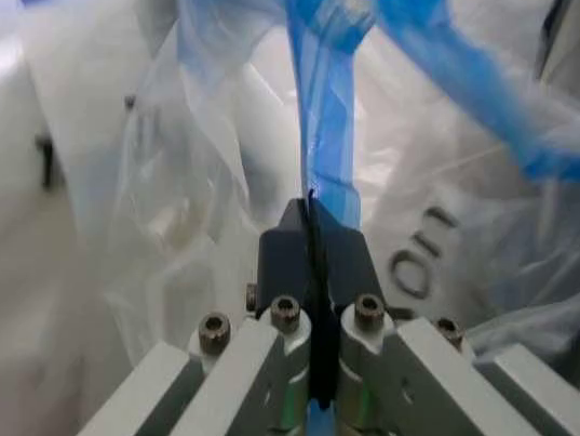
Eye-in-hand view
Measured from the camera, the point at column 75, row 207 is 26.0 cm away.
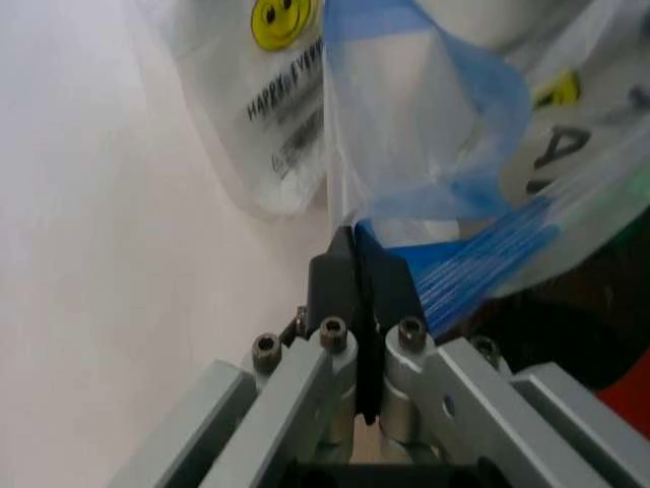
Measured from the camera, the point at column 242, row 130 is 41.0 cm away.
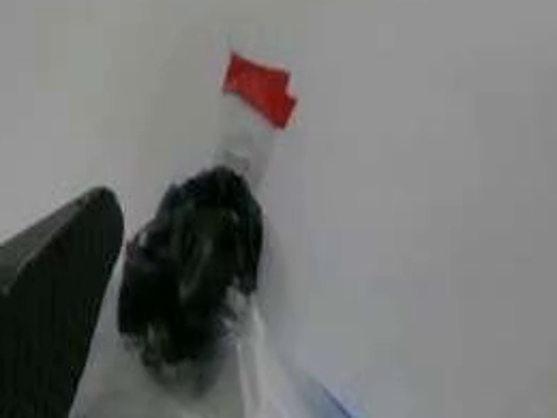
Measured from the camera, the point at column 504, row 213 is 47.5 cm away.
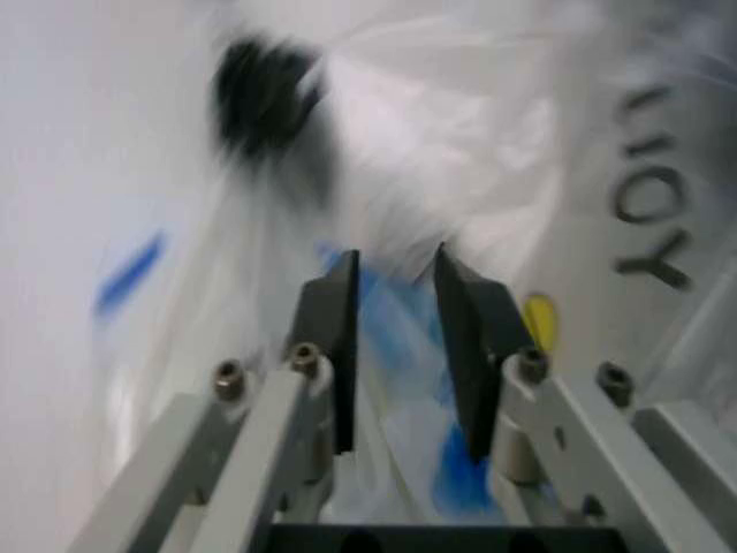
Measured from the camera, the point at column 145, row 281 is 25.8 cm away.
